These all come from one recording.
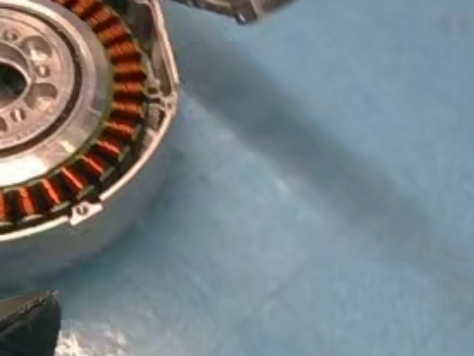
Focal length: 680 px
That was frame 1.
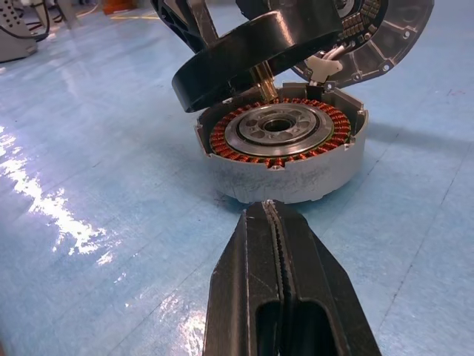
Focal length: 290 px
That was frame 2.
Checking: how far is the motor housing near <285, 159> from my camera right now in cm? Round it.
14 cm
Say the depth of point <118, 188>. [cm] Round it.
20 cm
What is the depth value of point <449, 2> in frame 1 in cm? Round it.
24 cm
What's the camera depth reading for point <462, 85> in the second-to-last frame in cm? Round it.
23 cm
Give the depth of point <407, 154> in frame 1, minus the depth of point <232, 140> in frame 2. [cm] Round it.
5 cm
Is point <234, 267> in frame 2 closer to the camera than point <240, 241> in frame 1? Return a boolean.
true
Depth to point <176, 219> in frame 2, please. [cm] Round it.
17 cm
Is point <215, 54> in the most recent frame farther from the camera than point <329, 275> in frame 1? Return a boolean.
false
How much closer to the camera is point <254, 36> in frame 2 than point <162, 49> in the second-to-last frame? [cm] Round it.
7 cm
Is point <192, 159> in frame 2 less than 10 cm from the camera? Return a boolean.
false
